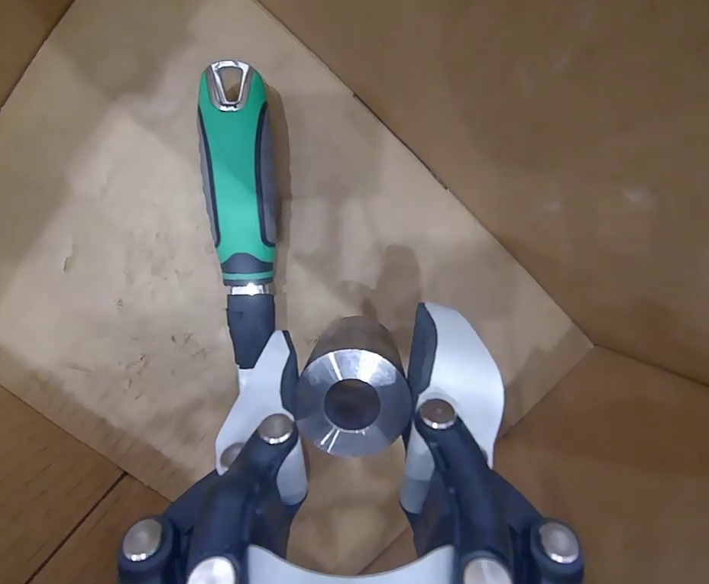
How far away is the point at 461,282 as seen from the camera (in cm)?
18.0

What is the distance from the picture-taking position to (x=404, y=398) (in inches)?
4.02

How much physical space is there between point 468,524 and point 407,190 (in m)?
0.140

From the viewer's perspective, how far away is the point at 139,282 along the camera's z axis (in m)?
0.177

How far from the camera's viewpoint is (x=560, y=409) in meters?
0.180

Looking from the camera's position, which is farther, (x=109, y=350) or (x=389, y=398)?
(x=109, y=350)

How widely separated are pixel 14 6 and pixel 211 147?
89 millimetres

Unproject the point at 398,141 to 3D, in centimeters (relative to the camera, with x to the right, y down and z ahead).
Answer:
(1.9, -6.5, 16.9)

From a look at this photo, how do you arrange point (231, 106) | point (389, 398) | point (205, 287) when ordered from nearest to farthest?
point (389, 398)
point (231, 106)
point (205, 287)

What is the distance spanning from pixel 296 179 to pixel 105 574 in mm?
189

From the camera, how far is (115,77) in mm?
165

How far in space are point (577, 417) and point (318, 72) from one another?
0.199m

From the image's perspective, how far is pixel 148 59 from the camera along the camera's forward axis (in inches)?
6.47

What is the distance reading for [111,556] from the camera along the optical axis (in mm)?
152

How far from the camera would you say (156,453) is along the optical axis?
0.189 metres

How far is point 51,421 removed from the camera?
183 millimetres

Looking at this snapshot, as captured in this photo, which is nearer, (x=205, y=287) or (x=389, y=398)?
(x=389, y=398)

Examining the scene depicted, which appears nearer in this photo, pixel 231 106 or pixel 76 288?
pixel 231 106

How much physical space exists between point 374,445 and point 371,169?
119 mm

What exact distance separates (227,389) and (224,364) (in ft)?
0.045

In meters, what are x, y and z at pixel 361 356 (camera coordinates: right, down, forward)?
(0.001, 0.020, 0.102)

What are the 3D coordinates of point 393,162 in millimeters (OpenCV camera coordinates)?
(16, -56, 170)

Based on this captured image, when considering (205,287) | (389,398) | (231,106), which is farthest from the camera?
(205,287)
